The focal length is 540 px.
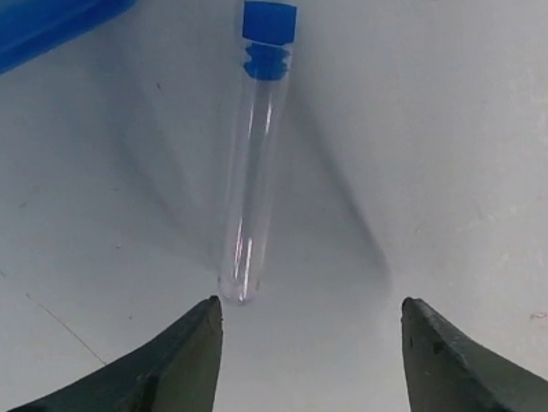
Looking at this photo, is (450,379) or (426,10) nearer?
(450,379)

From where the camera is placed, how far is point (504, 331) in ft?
0.53

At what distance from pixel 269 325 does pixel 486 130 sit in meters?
0.09

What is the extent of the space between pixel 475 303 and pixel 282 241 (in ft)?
0.20

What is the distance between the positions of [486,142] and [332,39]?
49 millimetres

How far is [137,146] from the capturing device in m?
0.15

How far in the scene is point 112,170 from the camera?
0.16 meters

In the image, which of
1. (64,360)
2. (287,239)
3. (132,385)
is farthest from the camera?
(64,360)

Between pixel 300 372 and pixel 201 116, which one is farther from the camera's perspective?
pixel 300 372

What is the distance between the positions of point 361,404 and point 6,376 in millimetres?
125

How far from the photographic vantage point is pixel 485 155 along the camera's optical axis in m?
0.14

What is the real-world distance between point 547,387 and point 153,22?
0.12m

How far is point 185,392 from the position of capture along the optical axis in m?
0.11

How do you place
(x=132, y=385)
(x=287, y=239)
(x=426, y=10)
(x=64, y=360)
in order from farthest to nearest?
(x=64, y=360)
(x=287, y=239)
(x=426, y=10)
(x=132, y=385)

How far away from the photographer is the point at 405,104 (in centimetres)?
14.0

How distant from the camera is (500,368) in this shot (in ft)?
0.30

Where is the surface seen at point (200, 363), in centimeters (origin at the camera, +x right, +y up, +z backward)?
(-1.7, -3.6, -12.2)

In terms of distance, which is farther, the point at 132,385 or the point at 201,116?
the point at 201,116

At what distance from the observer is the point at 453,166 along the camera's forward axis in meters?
0.14

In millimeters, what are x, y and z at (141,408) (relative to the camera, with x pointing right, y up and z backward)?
(-20, -31, -82)

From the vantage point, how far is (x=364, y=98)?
14.1 cm

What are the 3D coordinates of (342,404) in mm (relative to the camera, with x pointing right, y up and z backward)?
(23, -68, -178)

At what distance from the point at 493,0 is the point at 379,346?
4.09 inches
